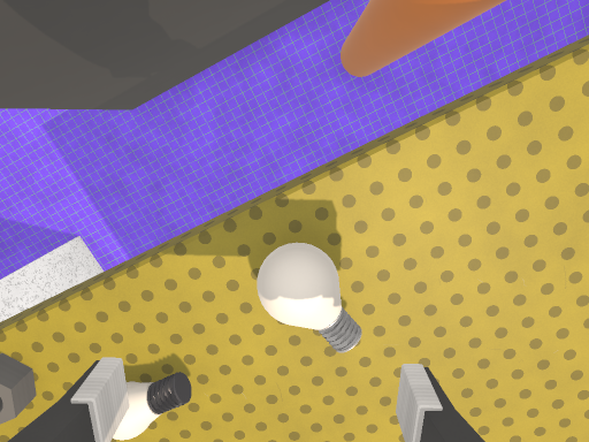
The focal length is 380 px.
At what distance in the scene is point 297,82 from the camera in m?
0.821

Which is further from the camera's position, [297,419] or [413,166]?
[297,419]

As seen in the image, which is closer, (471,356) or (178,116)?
(471,356)

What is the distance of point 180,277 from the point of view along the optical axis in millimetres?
198

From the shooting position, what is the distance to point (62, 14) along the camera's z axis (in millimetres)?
341

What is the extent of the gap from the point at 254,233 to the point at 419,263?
0.086 m

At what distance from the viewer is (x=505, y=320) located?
202 mm

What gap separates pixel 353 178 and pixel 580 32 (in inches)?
35.77

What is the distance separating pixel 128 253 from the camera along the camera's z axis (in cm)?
94.1

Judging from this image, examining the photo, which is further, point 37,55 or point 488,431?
point 37,55

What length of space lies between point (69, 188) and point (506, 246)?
961mm

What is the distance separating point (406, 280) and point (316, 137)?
694mm

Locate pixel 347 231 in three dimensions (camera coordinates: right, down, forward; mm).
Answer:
(27, 6, 189)

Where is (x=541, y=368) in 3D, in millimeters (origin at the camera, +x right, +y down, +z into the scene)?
(138, 83, 210)

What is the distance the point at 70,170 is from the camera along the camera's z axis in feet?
2.904

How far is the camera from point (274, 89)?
82.6 cm

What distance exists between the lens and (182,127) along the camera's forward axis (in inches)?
33.56

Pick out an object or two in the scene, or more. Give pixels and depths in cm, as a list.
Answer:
- bulb (306, 294): 15.8 cm
